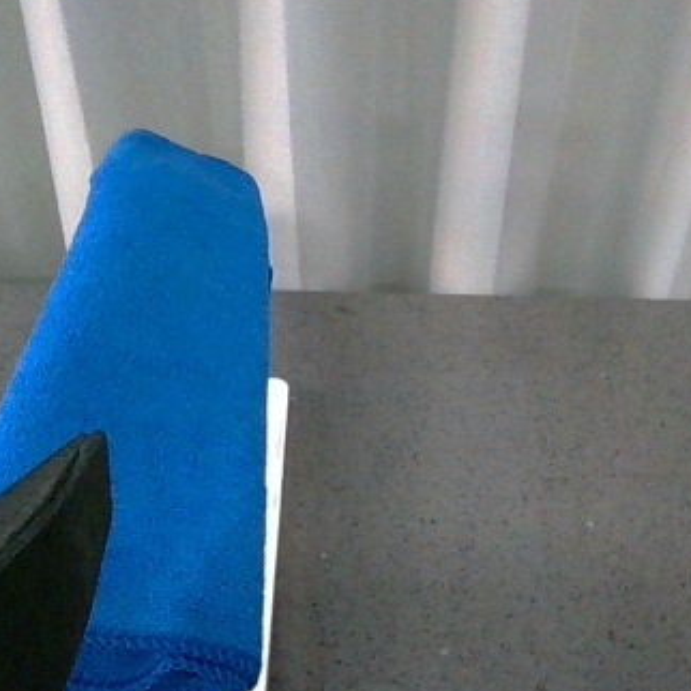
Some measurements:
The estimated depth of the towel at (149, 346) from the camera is 33.0cm.
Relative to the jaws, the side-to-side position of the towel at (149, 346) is 9.6cm to the left.
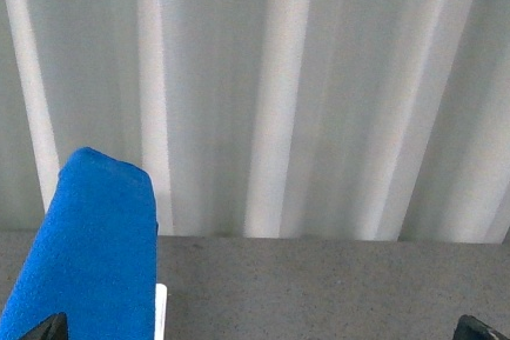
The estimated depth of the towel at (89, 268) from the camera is 33.0cm.
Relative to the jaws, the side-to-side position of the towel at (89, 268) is 9.6cm to the left.
